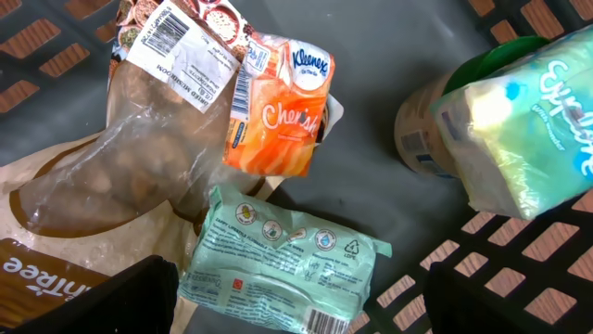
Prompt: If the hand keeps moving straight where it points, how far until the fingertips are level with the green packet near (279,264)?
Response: ~6.4 centimeters

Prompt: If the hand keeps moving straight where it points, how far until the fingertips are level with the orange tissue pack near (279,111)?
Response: ~8.4 centimeters

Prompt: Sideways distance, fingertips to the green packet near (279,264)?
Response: 1.0 centimeters to the left

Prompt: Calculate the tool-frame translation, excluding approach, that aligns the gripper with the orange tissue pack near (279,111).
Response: 0.9 centimeters to the left, 2.9 centimeters up

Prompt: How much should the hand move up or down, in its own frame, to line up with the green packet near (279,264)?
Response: 5.8 centimeters down

